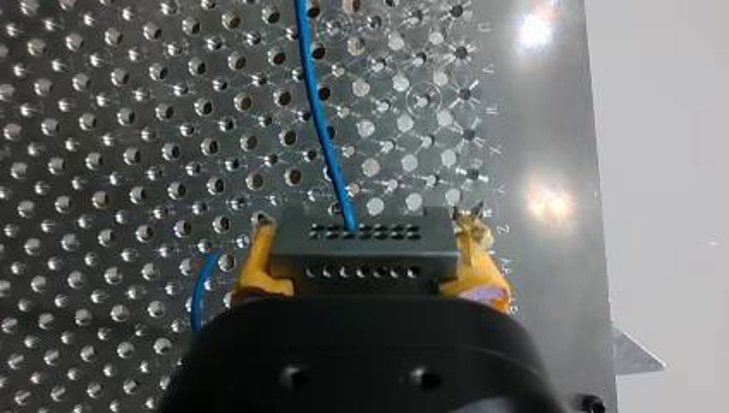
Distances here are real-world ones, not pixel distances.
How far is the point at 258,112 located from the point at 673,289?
23.5 centimetres

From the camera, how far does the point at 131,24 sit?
25.9 centimetres

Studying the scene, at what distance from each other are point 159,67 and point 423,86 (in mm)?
135

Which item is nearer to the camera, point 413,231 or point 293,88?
point 413,231

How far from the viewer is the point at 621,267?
271 millimetres

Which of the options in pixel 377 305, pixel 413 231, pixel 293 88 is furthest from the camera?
pixel 293 88

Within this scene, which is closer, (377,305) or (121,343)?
(377,305)

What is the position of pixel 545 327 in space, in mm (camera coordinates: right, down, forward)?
(94, 59, 265)

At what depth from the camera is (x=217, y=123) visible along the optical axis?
26.2 cm

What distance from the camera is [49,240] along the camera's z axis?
26.9cm

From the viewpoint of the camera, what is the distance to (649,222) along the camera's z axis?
267 mm

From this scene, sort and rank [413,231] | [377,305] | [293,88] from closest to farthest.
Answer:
[377,305] → [413,231] → [293,88]

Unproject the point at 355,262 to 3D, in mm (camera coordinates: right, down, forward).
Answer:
(-2, 11, 116)

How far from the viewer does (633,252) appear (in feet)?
0.88

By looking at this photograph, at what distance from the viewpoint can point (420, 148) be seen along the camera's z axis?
0.853 ft

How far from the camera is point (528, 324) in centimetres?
26.5

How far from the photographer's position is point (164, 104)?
0.860 feet

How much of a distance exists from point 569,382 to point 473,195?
0.11 m

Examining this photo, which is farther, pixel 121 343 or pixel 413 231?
pixel 121 343

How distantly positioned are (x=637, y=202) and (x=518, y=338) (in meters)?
0.22

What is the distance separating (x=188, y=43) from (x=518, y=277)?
0.20 meters

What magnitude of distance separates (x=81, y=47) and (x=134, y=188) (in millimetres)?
76

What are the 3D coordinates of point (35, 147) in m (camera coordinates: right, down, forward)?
(-0.169, -0.034, 0.267)
